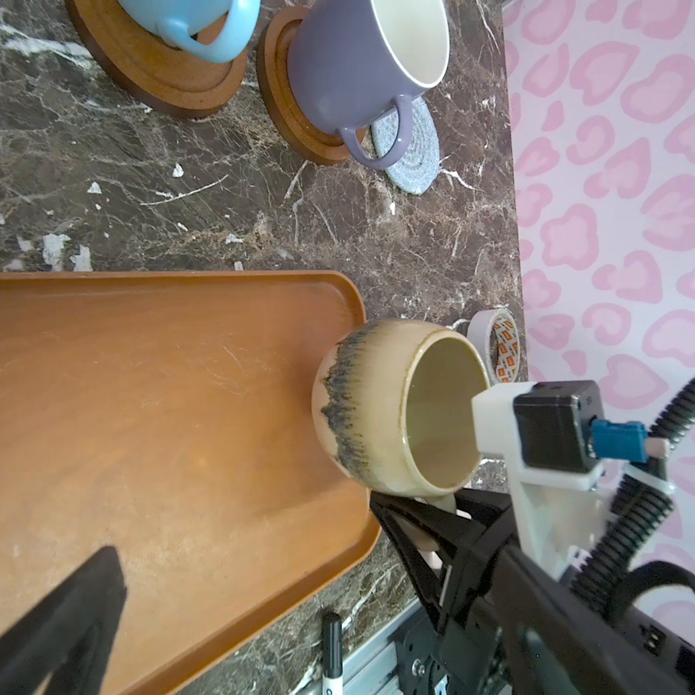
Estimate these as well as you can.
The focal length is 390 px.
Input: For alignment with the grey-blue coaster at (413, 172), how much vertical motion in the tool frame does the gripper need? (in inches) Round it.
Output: Approximately 2 inches up.
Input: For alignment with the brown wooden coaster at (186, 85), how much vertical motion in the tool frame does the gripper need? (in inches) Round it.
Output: Approximately 5 inches up.
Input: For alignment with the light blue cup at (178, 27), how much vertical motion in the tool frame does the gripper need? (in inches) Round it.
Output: Approximately 5 inches up.
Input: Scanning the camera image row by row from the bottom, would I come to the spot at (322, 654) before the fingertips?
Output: Yes.
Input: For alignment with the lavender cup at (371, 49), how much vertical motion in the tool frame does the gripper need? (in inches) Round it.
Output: Approximately 5 inches up.
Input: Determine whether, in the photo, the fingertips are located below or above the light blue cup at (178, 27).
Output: The fingertips appear below the light blue cup at (178, 27) in the photo.
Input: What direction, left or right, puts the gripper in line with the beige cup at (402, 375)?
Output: Looks like right.
